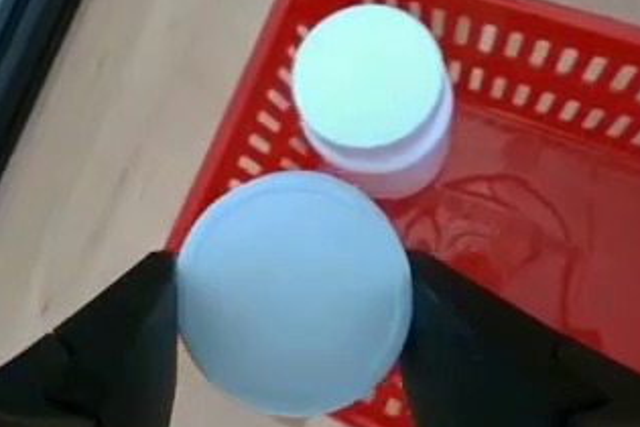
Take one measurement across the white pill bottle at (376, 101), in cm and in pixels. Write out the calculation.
True size ≈ 3.2 cm
Edges: (301, 125), (447, 80)
Apparent size = √((447 − 301)² + (125 − 80)²) = 153 px
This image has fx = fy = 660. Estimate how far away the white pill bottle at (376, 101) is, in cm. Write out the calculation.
Depth = focal length × true size ÷ apparent size = 660 × 3.2 ÷ 153 = 13.8 cm
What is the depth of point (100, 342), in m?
0.07
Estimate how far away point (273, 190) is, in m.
0.09
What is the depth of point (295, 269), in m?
0.09
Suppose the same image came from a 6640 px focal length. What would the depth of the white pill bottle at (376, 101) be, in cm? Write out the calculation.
Depth = focal length × true size ÷ apparent size = 6640 × 3.2 ÷ 153 = 138.9 cm
